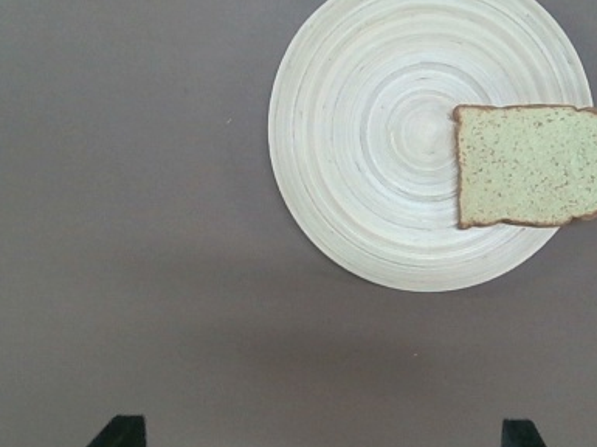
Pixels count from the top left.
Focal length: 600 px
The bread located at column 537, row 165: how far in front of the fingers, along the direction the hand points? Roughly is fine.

38 centimetres

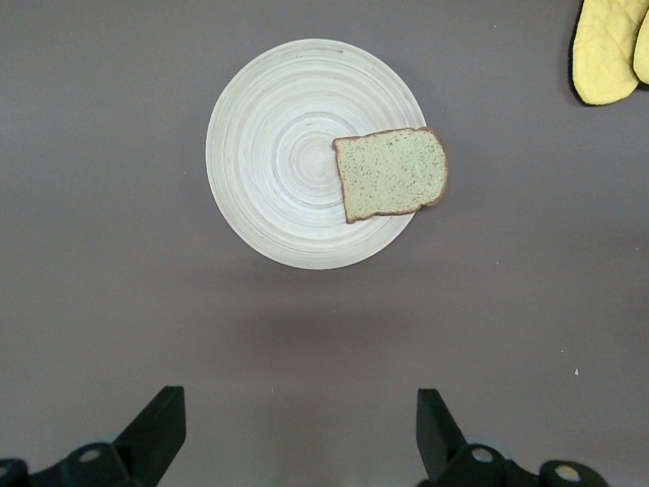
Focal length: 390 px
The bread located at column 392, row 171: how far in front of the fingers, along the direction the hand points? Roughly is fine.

36 centimetres

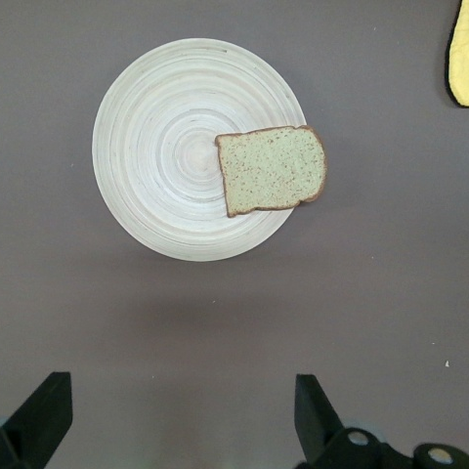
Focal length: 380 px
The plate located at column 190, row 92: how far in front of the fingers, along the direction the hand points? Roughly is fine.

38 centimetres

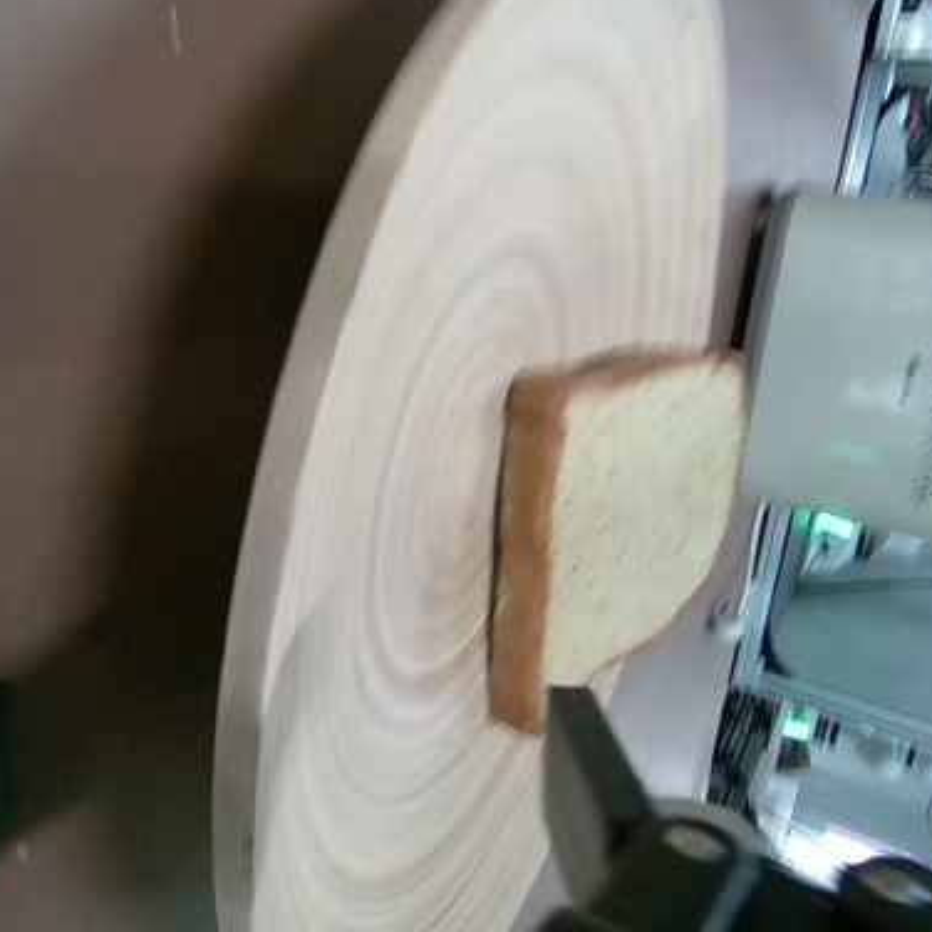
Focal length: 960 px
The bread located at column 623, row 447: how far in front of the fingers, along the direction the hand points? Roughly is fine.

14 centimetres

